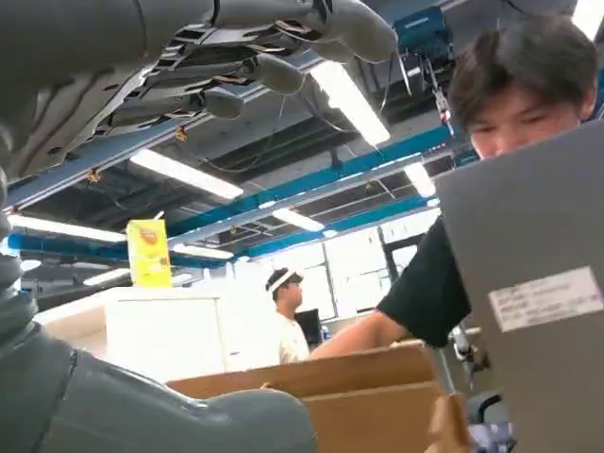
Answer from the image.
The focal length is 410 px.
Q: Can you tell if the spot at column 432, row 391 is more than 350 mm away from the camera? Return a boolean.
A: False
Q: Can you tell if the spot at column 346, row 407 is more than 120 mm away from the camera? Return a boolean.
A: True
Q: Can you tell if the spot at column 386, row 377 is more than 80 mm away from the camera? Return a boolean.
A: True
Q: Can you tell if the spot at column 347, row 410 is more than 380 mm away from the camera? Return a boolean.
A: False
